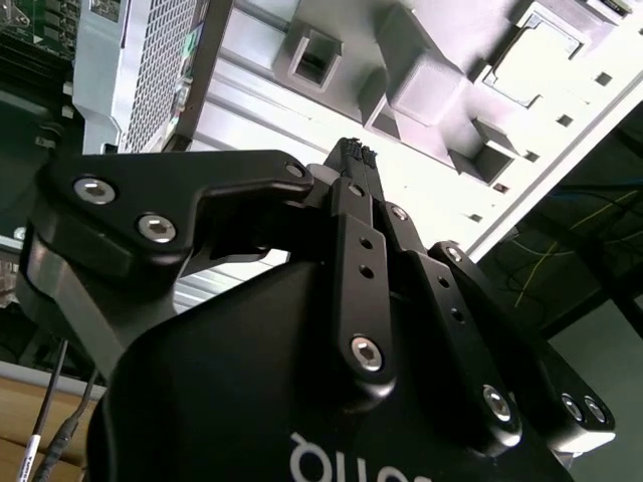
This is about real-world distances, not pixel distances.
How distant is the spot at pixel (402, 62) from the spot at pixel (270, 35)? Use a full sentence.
The Euclidean distance from the spot at pixel (270, 35) to the spot at pixel (402, 62) measures 14.3 cm.
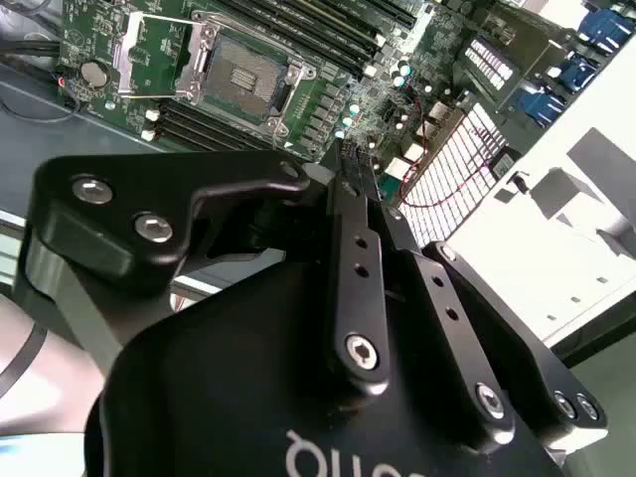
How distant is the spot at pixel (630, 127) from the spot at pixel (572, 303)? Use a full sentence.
The Euclidean distance from the spot at pixel (572, 303) to the spot at pixel (630, 127) measures 24.4 cm.
